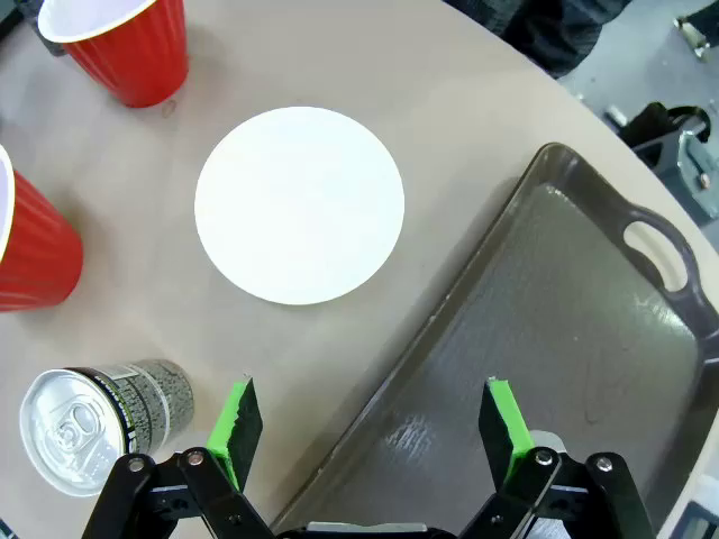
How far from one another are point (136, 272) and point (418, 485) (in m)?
0.229

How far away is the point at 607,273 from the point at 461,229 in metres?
0.127

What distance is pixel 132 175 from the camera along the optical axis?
248 millimetres

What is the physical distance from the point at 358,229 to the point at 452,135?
126 millimetres

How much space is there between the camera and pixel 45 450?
0.112 metres

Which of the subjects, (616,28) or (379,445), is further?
(616,28)

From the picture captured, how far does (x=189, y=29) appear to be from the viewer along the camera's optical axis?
0.273m

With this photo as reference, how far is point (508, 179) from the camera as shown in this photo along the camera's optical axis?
0.930ft

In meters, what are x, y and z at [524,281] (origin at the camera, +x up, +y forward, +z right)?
(-0.002, 0.269, 0.111)

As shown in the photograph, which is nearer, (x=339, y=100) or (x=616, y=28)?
(x=339, y=100)

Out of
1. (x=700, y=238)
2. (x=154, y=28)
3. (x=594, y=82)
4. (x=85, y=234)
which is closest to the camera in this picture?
(x=154, y=28)

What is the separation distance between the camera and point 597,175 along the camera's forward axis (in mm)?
268

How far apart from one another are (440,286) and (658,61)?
2.003 metres

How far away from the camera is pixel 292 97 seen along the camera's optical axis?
0.273m

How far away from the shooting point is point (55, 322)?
224 mm

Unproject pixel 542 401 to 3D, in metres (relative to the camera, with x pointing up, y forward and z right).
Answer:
(-0.085, 0.256, 0.123)

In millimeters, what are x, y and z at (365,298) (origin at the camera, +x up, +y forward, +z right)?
(-12, 256, 0)

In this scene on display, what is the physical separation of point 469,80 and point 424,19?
72 mm

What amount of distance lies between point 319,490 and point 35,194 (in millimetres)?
239

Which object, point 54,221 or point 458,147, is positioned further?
point 458,147

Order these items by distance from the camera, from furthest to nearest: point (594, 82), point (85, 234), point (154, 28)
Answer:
1. point (594, 82)
2. point (85, 234)
3. point (154, 28)

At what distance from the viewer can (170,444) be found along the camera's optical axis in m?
0.224

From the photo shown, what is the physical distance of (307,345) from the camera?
24.6cm
